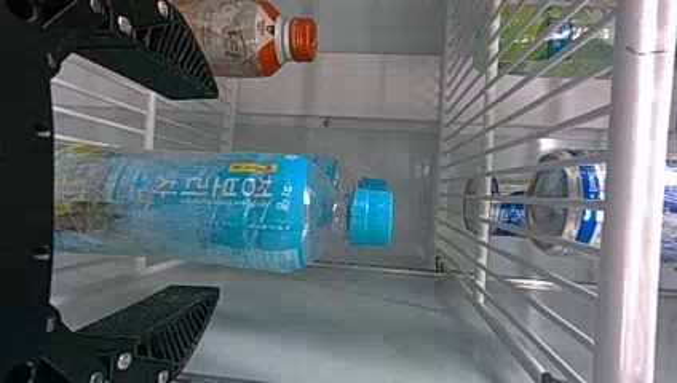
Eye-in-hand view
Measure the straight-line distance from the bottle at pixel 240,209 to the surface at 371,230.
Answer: around 6.7 centimeters
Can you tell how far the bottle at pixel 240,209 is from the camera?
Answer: around 16.8 centimeters
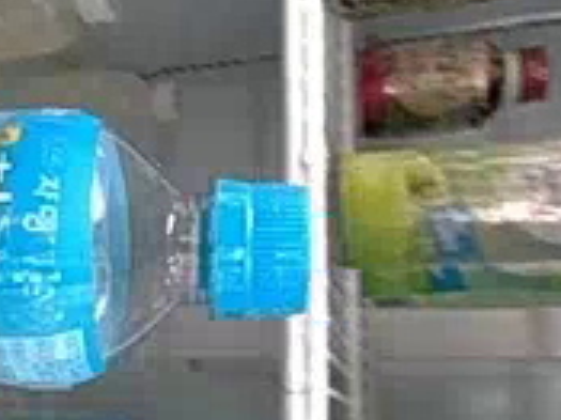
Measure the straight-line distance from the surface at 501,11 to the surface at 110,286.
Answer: around 53.1 centimeters
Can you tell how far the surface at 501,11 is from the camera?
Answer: around 59.9 centimeters
